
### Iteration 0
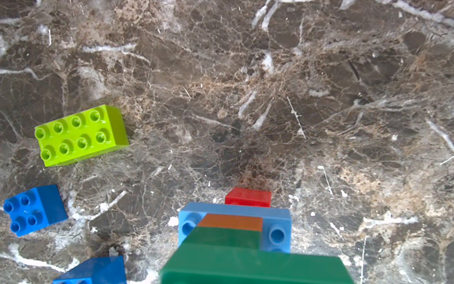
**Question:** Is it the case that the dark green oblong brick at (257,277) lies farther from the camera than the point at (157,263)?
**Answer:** no

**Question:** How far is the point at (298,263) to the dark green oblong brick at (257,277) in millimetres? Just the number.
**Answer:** 17

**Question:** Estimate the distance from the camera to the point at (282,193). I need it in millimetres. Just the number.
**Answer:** 199

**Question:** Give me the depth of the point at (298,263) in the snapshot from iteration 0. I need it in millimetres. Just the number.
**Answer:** 82

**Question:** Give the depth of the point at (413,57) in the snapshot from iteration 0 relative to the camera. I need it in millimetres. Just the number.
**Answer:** 182


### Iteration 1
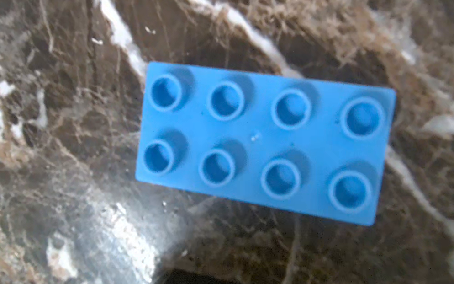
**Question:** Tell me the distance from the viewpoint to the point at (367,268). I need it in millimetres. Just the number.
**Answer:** 98

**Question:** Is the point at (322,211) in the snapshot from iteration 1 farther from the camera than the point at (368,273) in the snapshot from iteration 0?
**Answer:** no


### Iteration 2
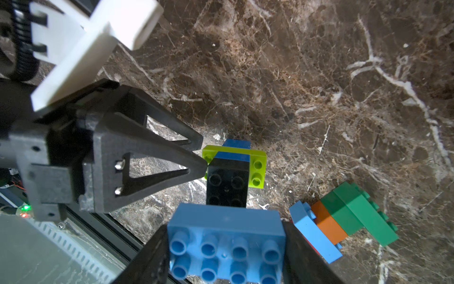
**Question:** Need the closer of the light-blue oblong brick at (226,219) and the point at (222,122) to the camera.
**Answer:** light-blue oblong brick at (226,219)

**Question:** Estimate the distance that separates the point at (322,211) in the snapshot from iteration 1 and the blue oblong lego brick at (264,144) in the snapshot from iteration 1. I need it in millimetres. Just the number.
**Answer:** 21

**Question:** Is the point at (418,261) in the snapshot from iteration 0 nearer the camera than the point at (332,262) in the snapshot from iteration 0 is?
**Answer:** no

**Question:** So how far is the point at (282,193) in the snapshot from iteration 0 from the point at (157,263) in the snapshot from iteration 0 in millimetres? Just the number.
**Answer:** 125

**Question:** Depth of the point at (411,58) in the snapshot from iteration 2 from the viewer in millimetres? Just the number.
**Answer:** 167

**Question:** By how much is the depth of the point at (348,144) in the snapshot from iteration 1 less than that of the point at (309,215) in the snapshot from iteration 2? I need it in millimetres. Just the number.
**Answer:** 110

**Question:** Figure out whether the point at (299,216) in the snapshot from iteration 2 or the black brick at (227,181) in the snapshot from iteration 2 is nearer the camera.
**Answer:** black brick at (227,181) in the snapshot from iteration 2

